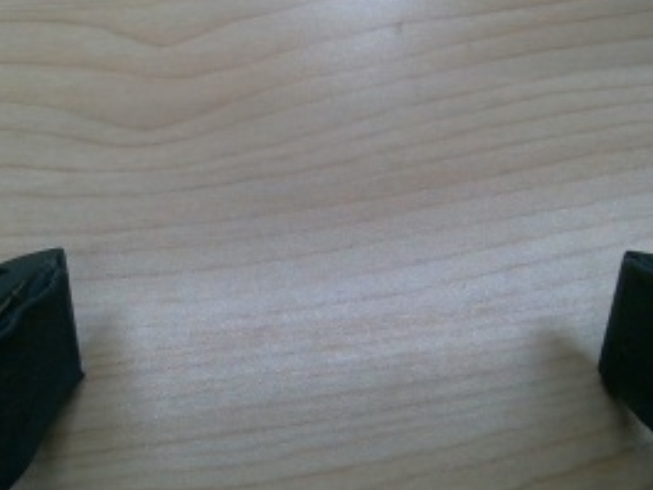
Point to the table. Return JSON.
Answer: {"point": [279, 151]}
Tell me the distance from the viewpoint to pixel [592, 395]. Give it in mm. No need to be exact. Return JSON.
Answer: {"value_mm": 98}
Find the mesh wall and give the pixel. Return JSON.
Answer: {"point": null}
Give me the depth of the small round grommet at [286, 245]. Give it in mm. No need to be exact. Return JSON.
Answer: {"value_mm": null}
